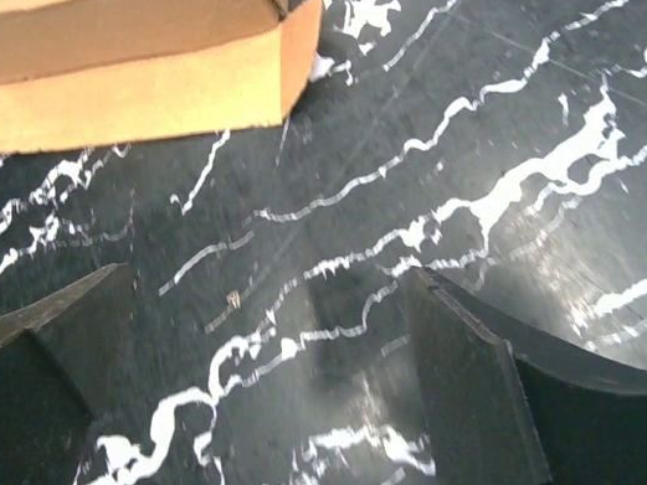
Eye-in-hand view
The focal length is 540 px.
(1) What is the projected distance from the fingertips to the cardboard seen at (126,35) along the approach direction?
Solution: The cardboard seen at (126,35): 14.2 centimetres.
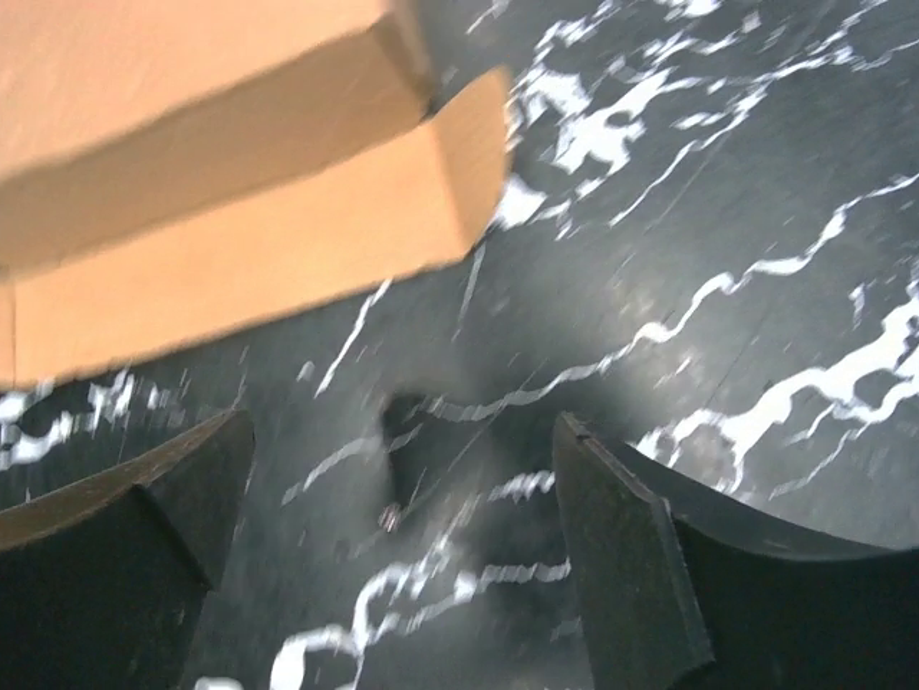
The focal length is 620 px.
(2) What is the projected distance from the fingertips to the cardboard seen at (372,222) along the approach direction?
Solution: The cardboard seen at (372,222): 8.4 centimetres.
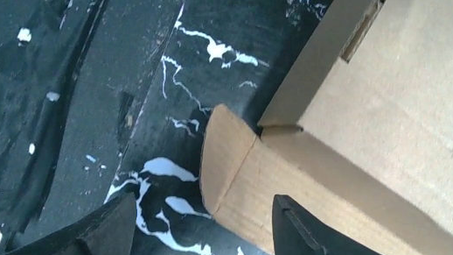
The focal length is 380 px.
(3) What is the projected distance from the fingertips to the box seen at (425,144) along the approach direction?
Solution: The box seen at (425,144): 1.8 centimetres.
